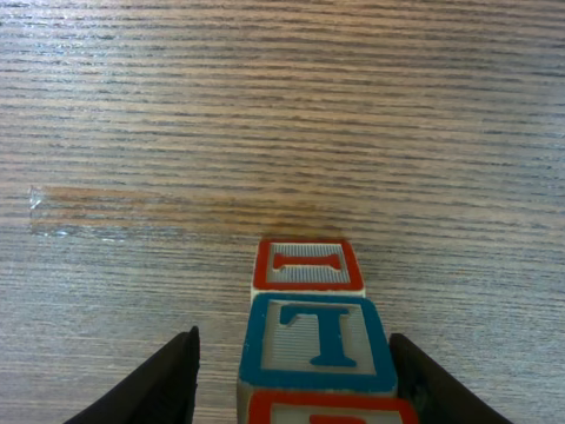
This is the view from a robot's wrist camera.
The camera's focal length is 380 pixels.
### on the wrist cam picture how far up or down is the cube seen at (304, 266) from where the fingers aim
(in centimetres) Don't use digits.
up by one centimetre

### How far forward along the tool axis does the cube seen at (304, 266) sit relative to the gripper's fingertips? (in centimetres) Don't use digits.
two centimetres

